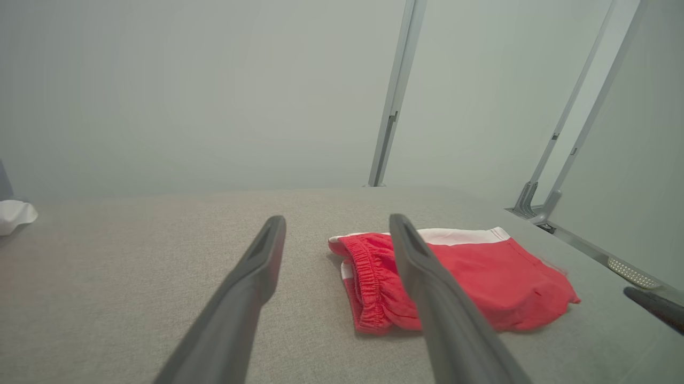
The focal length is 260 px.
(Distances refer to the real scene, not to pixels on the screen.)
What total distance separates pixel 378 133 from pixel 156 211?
2.222ft

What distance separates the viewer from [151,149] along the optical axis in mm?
635

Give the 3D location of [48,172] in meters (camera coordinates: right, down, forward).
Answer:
(-0.672, -0.071, 0.569)

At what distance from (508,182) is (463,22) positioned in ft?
2.609

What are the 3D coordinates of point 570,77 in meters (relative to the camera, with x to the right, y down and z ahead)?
(0.993, -0.547, 1.090)

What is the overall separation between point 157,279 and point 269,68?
583mm

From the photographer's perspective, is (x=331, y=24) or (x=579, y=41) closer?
(x=331, y=24)

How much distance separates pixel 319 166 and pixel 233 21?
42.8 centimetres

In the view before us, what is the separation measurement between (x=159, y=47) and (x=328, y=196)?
495mm

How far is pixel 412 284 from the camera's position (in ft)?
0.258

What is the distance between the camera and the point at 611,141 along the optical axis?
40.15 inches

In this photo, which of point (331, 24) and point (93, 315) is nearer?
point (93, 315)

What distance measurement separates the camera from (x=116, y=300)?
0.743 ft

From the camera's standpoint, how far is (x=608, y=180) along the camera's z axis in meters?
1.039

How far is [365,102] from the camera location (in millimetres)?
804

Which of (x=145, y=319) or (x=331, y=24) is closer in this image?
(x=145, y=319)

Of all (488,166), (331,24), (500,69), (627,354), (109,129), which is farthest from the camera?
(488,166)

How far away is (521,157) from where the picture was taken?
3.976ft

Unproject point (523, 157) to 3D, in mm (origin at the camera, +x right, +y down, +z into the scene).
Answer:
(857, -219, 1218)

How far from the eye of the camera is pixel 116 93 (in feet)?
1.831

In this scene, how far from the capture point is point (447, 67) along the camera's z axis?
0.850 metres

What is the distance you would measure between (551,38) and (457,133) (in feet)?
1.660

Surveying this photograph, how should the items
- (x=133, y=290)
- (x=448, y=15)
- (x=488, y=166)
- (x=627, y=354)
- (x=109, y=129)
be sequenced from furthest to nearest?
1. (x=488, y=166)
2. (x=448, y=15)
3. (x=109, y=129)
4. (x=627, y=354)
5. (x=133, y=290)
